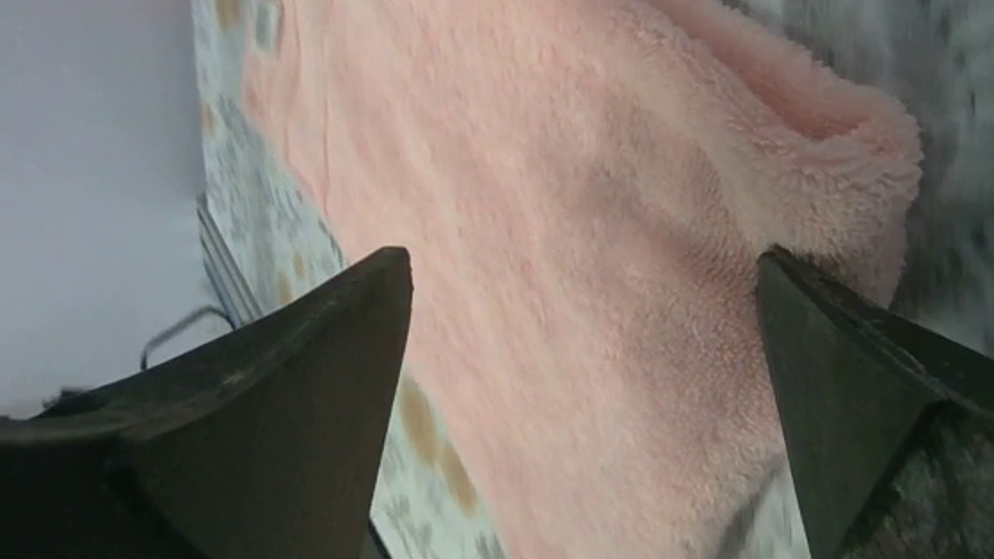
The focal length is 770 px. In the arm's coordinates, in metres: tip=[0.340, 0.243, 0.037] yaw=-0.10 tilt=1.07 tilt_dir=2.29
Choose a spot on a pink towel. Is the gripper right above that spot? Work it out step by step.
Pink towel: pixel (532, 118)
Where the gripper would land: (696, 231)
Offset right in the picture ≈ -0.062 m
Offset up in the picture ≈ 0.016 m
Picture right, in the arm's axes = (cos(yaw), sin(yaw)) = (cos(-0.10), sin(-0.10)) = (0.995, -0.100)
Picture up, in the arm's axes = (-sin(yaw), cos(yaw)) = (0.100, 0.995)
Move = offset right · picture right + offset up · picture up = -0.062 · (0.995, -0.100) + 0.016 · (0.100, 0.995) = (-0.060, 0.022) m
Target = tip + move = (0.340, 0.243) + (-0.060, 0.022) = (0.280, 0.265) m
Length of the move = √((-0.060)² + 0.022²) = 0.064 m
Lined up (within 0.02 m)? 0.064 ≥ 0.02, so no
